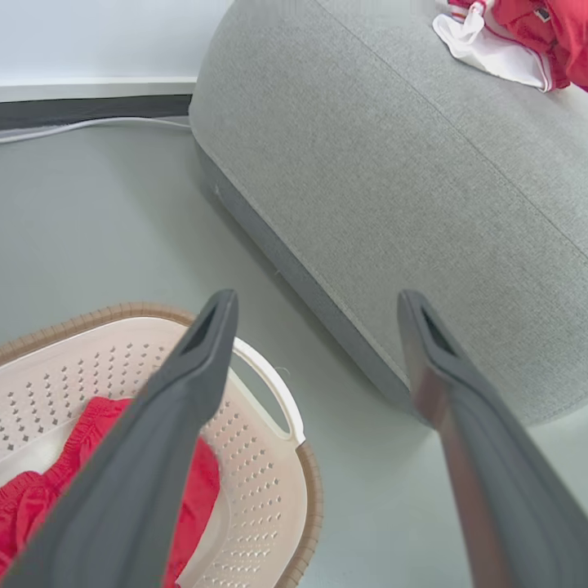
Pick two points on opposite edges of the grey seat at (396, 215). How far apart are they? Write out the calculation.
True span: about 29.9 cm
Edges: (301, 296), (541, 94)
Span in the image = sqrt((541 - 301)^2 + (296 - 94)^2) = 314 px
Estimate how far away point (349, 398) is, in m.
0.47
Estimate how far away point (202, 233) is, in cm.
50.2
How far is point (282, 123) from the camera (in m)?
0.37
